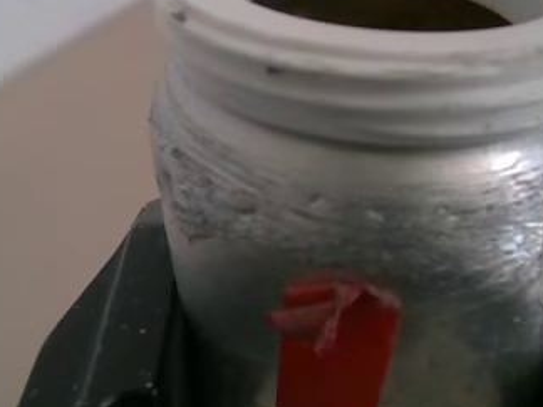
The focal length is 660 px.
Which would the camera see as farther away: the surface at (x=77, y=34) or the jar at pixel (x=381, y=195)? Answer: The surface at (x=77, y=34)
